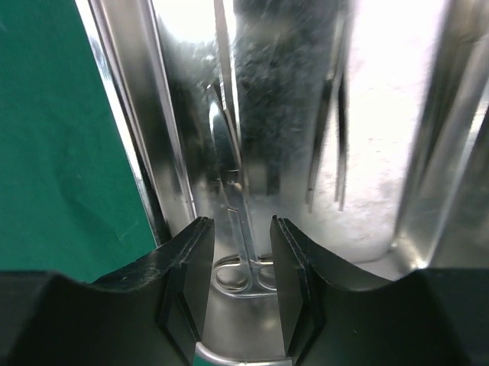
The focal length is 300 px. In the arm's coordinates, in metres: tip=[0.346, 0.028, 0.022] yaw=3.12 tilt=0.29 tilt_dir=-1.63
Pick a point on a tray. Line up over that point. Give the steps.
Tray: pixel (126, 99)
Going straight down, the gripper lands at: (237, 200)
Error right in the picture ≈ -0.048 m
Error up in the picture ≈ 0.056 m
Picture right, in the arm's axes = (cos(yaw), sin(yaw)) = (cos(3.12), sin(3.12)) = (-1.000, 0.022)
Picture up, in the arm's axes = (-sin(yaw), cos(yaw)) = (-0.022, -1.000)
Move = error right * picture right + error up * picture up = -0.048 * (-1.000, 0.022) + 0.056 * (-0.022, -1.000) = (0.047, -0.057) m
New position = tip + move = (0.346, 0.028) + (0.047, -0.057) = (0.393, -0.029) m
Distance to move = sqrt(0.047^2 + (-0.057)^2) = 0.074 m
Lined up to begin with (within 0.02 m)? 0.074 >= 0.02, so no
